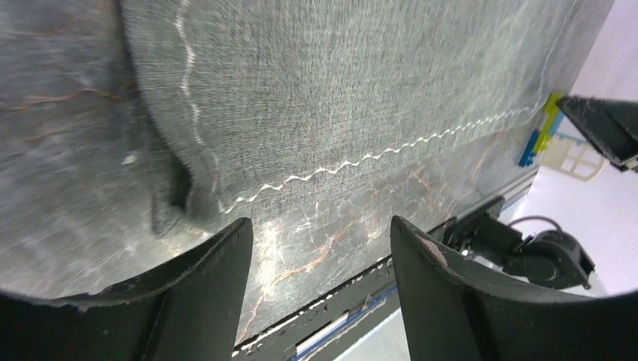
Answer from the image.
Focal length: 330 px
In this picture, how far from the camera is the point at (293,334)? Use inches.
Roughly 11.2 in from the viewpoint.
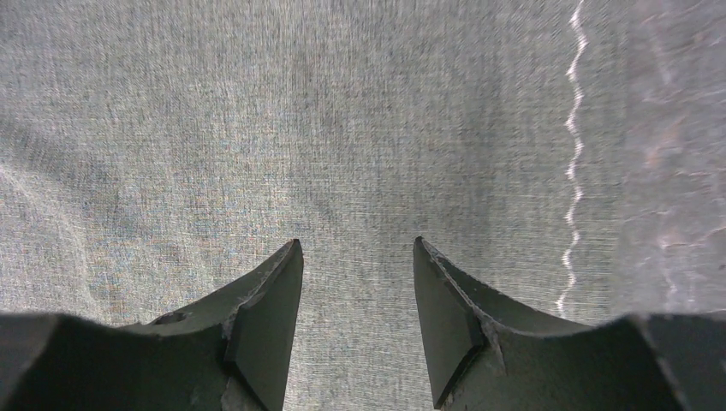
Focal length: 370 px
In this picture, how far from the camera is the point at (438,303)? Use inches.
Roughly 3.8 in from the viewpoint.
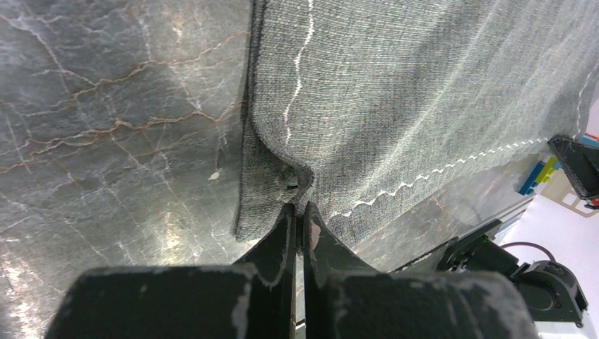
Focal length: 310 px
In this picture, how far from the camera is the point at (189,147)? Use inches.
Roughly 4.6 in from the viewpoint.
